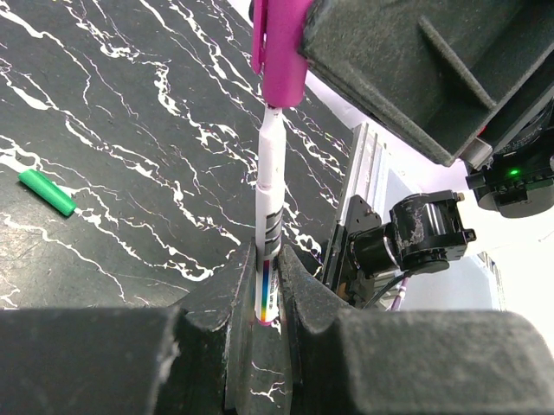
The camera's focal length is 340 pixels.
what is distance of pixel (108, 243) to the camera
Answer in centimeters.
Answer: 26.9 centimeters.
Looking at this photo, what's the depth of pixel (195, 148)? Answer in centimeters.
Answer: 36.2 centimeters.
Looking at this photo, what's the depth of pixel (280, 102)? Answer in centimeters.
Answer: 8.6 centimeters.
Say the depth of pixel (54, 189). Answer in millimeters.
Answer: 248 millimeters.
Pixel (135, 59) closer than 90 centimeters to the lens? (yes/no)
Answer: Yes.
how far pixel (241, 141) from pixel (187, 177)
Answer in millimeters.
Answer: 99 millimeters.
